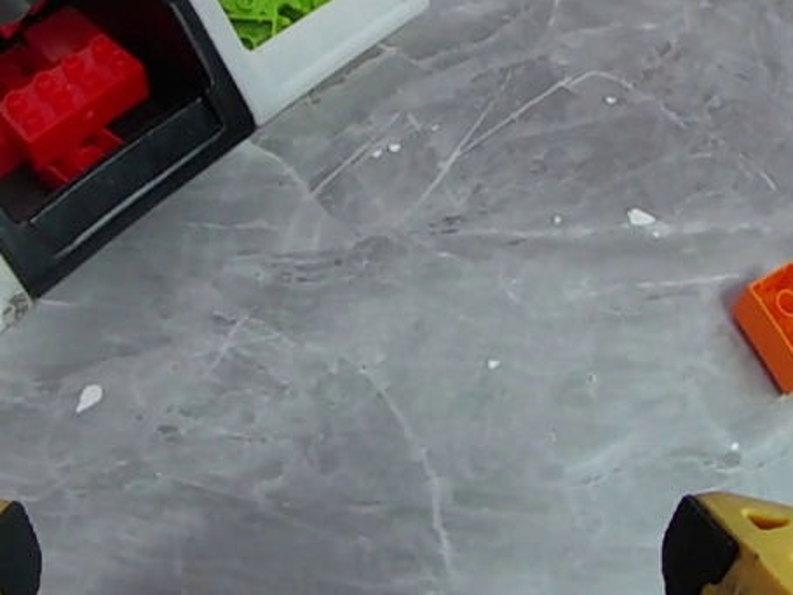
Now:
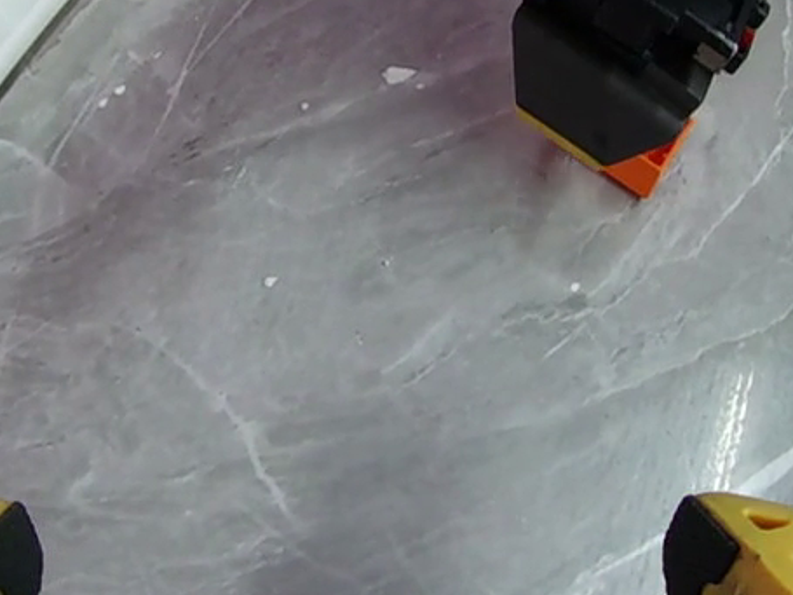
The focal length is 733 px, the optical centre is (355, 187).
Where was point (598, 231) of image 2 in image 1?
[765, 405]
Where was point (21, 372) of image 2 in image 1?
[240, 369]
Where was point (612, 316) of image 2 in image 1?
[755, 479]
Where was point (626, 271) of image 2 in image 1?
[776, 444]
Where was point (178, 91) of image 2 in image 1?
[449, 168]
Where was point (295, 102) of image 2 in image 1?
[550, 213]
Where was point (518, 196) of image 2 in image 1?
[711, 355]
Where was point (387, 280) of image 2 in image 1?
[590, 393]
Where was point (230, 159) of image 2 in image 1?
[484, 246]
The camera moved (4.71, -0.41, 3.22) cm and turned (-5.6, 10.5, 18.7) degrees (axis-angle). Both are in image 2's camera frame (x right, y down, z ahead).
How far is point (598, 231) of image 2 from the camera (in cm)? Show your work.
Same point in image 1: (765, 405)
Lens distortion: too large to triangulate
Depth ≈ 25.7 cm
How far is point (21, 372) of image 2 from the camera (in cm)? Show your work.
Same point in image 1: (240, 369)
Lens distortion: too large to triangulate
Depth ≈ 23.5 cm
